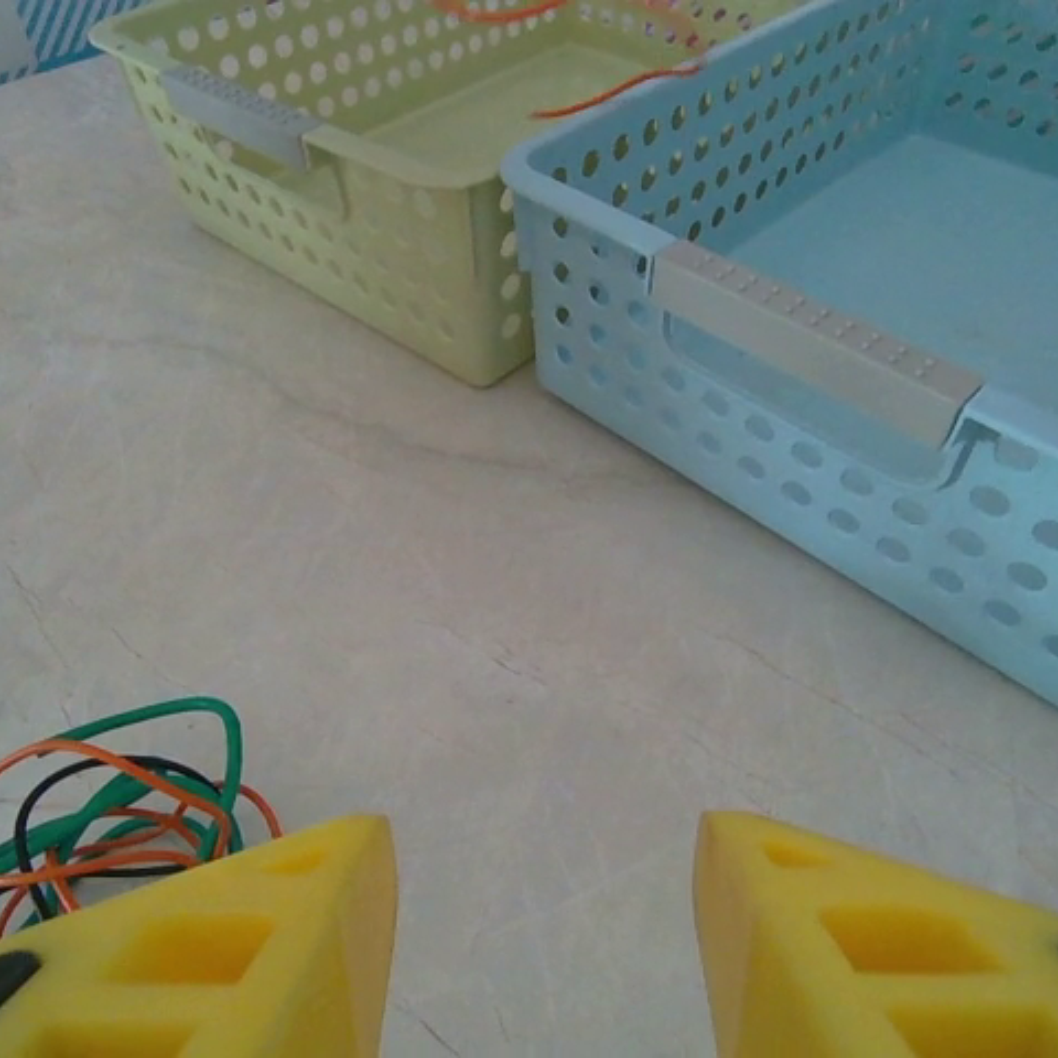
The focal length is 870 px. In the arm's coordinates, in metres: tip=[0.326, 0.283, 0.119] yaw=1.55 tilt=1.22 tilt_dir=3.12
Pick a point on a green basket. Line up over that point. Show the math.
Green basket: at (342, 201)
Spot straight below the gripper: below the image
Offset right in the image ≈ -0.063 m
Offset up in the image ≈ 0.235 m
Image right, in the arm's axes = (cos(yaw), sin(yaw)) = (cos(1.55), sin(1.55)) = (0.021, 1.000)
Image up, in the arm's axes = (-sin(yaw), cos(yaw)) = (-1.000, 0.021)
Move = offset right × image right + offset up × image up = -0.063 × (0.021, 1.000) + 0.235 × (-1.000, 0.021) = (-0.236, -0.058) m
Goal = tip + move = (0.326, 0.283) + (-0.236, -0.058) = (0.090, 0.225) m
Length of the move = √((-0.236)² + (-0.058)²) = 0.243 m
Lined up to begin with (within 0.02 m)? 0.243 ≥ 0.02, so no
